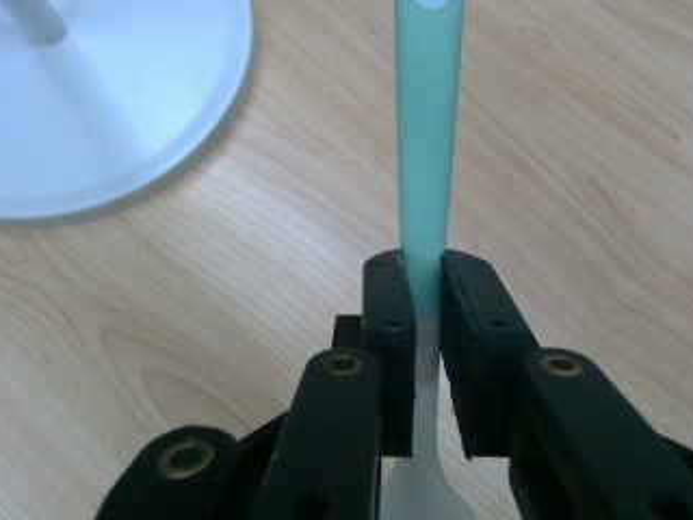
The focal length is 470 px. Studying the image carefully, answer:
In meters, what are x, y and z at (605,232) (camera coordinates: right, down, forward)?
(0.139, -0.014, 0.241)

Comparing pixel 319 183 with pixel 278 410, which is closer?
pixel 278 410

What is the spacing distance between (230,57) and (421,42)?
20.8cm

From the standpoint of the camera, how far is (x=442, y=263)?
0.100m

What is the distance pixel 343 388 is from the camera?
2.60 inches

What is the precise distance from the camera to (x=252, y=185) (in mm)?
246

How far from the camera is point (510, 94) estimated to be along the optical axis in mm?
262

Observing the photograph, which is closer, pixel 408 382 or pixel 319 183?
pixel 408 382

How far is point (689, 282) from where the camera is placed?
0.768 feet

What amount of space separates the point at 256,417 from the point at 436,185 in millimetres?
165

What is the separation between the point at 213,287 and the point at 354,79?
136mm

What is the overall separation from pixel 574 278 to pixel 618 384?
0.056 metres

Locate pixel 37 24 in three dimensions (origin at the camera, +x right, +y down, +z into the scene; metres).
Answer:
(-0.152, -0.116, 0.243)

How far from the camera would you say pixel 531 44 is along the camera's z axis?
0.887 ft

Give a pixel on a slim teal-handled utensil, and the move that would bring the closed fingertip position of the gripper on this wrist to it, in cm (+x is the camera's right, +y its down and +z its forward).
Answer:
(427, 131), offset (-0.3, -3.1, -2.9)

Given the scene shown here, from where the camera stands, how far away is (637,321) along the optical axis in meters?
0.229

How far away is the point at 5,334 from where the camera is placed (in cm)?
22.6

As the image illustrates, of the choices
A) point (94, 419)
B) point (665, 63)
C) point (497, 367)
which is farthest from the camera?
point (665, 63)
